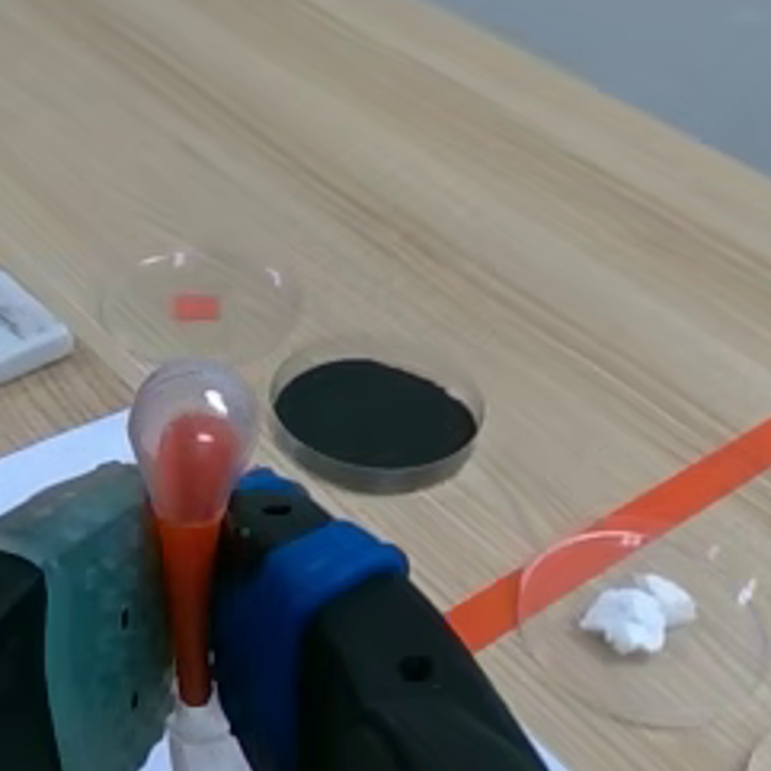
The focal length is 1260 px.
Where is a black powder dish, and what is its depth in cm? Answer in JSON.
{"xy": [379, 420], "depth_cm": 52.9}
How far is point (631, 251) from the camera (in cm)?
64.7
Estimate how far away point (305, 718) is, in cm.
10.1
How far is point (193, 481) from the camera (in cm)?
11.4
